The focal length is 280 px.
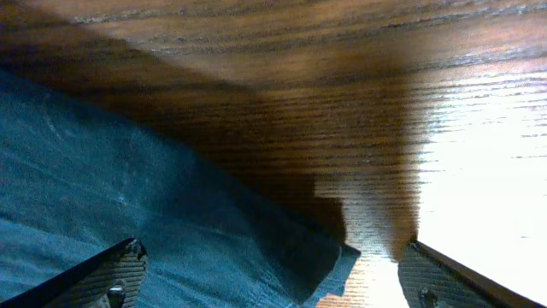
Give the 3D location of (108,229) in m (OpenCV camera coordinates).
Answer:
(-0.065, 0.031, 0.110)

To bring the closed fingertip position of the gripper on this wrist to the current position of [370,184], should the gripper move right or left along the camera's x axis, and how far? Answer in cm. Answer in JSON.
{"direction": "right", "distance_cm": 3.2}

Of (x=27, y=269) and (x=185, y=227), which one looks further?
(x=27, y=269)

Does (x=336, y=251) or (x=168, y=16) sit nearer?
(x=168, y=16)

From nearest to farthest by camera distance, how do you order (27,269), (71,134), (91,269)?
1. (91,269)
2. (71,134)
3. (27,269)

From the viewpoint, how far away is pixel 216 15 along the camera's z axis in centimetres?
7.5

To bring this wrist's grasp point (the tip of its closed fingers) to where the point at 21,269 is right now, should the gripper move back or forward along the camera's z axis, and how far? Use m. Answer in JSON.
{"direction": "forward", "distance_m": 0.036}

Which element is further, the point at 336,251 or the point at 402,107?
the point at 336,251

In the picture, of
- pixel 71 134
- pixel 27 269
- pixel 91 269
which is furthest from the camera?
pixel 27 269

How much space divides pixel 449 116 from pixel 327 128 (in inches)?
1.30

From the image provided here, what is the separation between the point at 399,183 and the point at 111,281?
0.293 ft

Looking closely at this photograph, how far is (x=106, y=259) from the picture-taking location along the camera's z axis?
0.247 feet

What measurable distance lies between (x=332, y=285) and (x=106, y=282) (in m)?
0.077

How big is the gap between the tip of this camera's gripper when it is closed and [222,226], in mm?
20

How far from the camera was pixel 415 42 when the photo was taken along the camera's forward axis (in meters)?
0.069

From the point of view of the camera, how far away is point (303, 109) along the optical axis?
0.081 metres

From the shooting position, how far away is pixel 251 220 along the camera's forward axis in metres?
0.097

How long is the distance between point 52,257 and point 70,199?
38 mm

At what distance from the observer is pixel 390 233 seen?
0.311ft

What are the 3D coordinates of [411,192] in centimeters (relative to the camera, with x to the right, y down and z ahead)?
(4.4, 1.3, 8.7)

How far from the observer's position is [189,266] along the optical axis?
111 mm

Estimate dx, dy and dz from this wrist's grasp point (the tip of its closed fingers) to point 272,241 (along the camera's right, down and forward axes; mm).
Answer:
(1, -3, 5)

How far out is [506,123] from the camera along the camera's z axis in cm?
7.4

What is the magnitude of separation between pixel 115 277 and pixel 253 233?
44 millimetres

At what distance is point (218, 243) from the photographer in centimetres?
10.4

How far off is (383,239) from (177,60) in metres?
0.090

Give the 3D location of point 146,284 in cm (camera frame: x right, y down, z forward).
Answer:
(-5.5, 5.8, 12.2)
